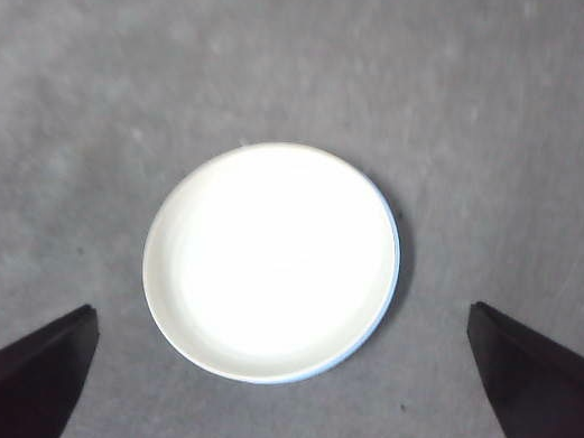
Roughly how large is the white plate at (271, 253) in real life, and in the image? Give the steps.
Physical span ≈ 21.2 cm
Edge pixels: (144, 263), (398, 263)
Apparent span = 398 - 144 = 254 px
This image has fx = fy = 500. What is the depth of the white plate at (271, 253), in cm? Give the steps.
Distance = focal length × physical span / apparent span = 500 × 21.2 / 254 = 41.7 cm
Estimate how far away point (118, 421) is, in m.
0.401
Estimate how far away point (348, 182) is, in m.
0.425
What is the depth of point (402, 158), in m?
0.448
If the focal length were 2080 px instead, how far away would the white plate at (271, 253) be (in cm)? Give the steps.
Distance = focal length × physical span / apparent span = 2080 × 21.2 / 254 = 173.6 cm
